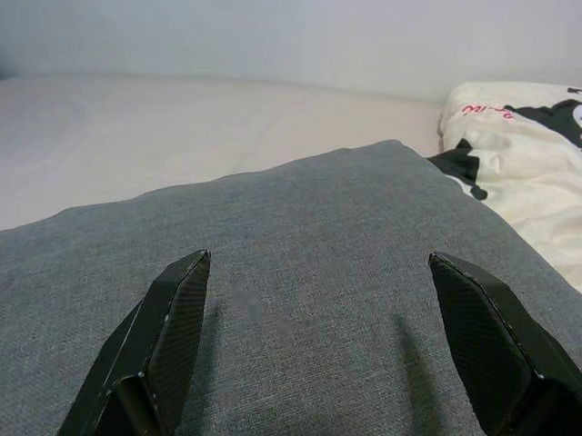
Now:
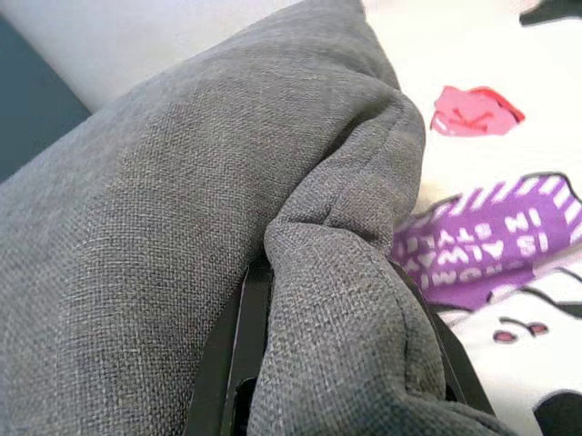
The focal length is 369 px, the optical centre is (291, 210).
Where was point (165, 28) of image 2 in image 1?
[118, 19]
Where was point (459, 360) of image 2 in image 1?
on the gripper
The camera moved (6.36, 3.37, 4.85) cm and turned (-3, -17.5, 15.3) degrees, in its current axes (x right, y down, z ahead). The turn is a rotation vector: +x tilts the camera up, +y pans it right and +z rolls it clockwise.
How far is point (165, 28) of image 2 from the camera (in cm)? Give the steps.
Same point in image 1: (118, 19)
Lens distortion: small
With the camera's turn undone = (118, 19) rotated by (3, 17.5, -15.3) degrees = (196, 50)
Disparity in x = 196 - 165 = 31 px
Pixels from centre = 196 - 291 = -95 px
Depth = (focal length * move right - pixels from centre * move ahead) / disparity = (369 * 6.36 - (-95) * 4.85) / 31 = (2346.84 - (-460.75)) / 31 = 2807.59 / 31 = 90.6 cm
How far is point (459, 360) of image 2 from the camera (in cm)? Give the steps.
Same point in image 1: it moves with the camera, so can't triangulate
Depth by eye ~ 6.9 cm
